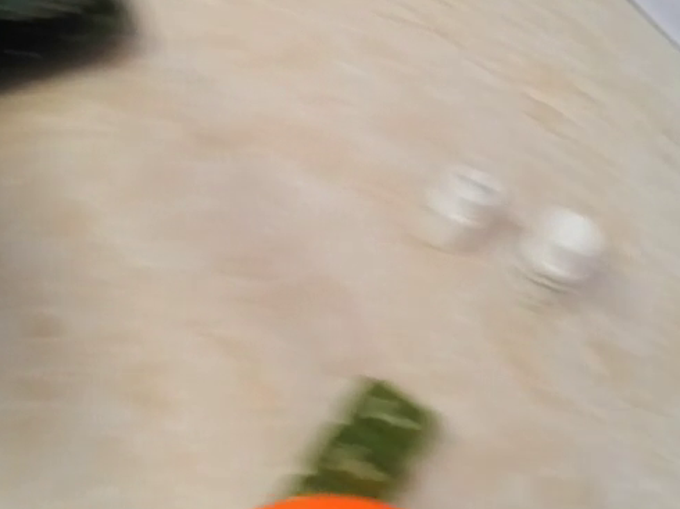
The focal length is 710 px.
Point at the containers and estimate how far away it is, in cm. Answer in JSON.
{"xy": [369, 438], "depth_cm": 32.0}
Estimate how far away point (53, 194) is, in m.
0.419
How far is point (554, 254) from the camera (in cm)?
36.7
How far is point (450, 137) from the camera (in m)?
0.485
